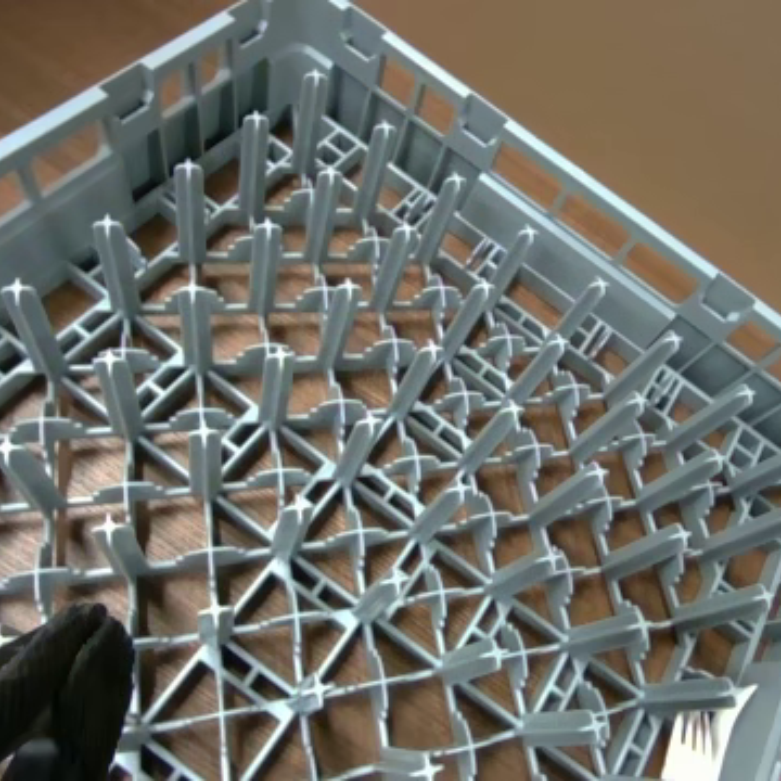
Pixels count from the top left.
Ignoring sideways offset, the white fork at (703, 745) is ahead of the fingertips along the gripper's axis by 7in.
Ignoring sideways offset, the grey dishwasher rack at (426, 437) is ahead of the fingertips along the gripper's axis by 12in.
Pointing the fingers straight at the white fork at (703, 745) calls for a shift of 5in to the right and 11in down.
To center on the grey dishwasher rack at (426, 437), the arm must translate left.
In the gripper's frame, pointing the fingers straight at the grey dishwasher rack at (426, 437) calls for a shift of 1in to the left and 6in down.
